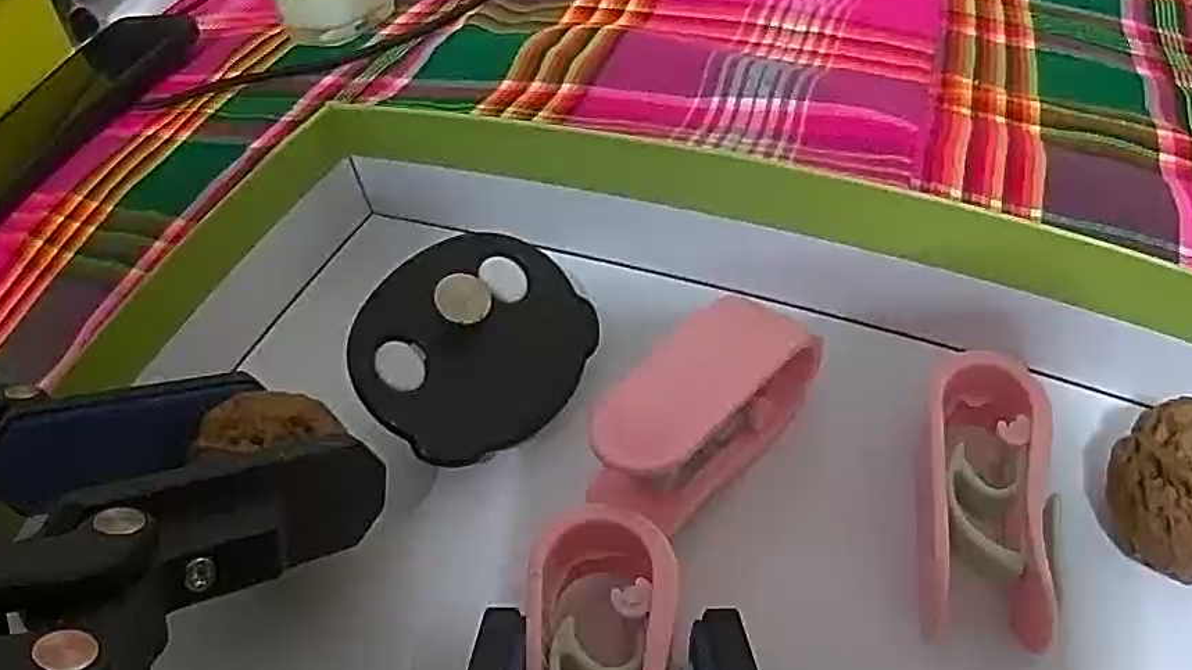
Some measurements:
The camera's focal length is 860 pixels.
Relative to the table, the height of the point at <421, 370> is 1.7 cm.
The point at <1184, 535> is 1.8 cm above the table.
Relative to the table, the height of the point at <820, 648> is 0.0 cm.
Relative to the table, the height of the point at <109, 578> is 5.7 cm.
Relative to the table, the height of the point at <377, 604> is 0.0 cm.
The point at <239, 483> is 4.0 cm above the table.
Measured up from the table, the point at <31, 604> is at 6.2 cm.
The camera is 12.6 cm above the table.
